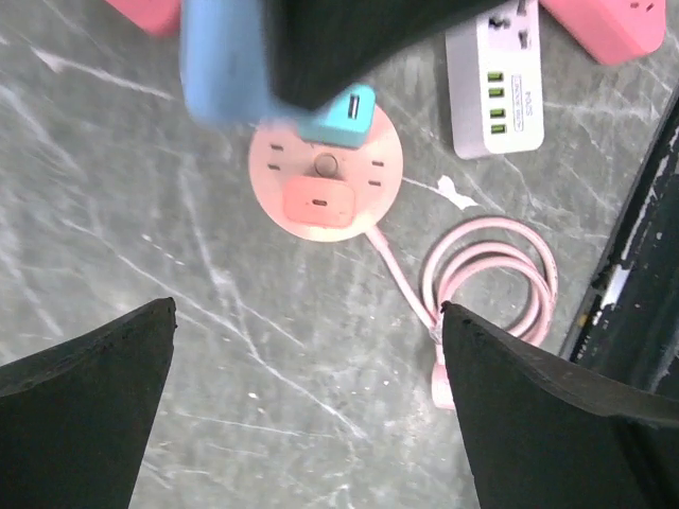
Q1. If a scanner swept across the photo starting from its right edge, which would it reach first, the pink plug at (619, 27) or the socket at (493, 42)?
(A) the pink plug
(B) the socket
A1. A

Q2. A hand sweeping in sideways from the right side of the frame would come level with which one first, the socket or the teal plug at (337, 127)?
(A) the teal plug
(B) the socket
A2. B

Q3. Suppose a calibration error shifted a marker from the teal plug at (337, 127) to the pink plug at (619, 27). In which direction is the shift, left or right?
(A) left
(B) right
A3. B

